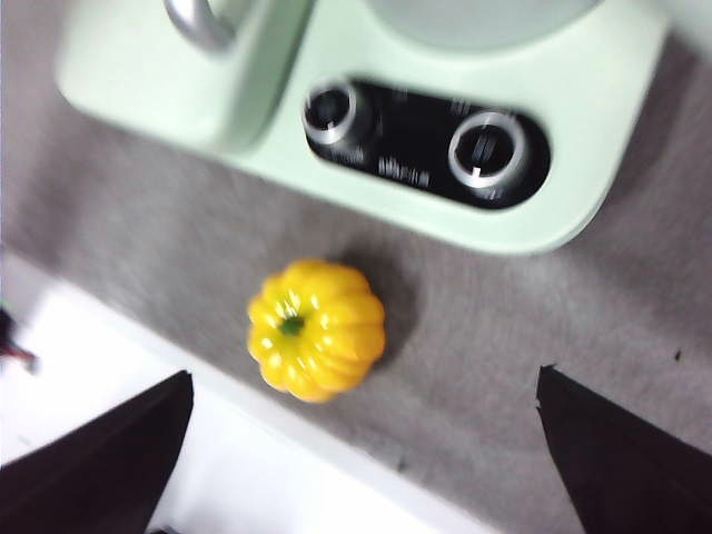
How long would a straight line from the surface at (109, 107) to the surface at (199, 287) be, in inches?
Around 5.4 inches

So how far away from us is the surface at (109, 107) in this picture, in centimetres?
Around 30.8 centimetres

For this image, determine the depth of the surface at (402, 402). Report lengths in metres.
Around 0.304 metres

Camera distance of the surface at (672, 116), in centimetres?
Around 25.5 centimetres

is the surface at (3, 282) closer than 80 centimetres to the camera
Yes

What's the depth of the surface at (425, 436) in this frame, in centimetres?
Around 29.6 centimetres

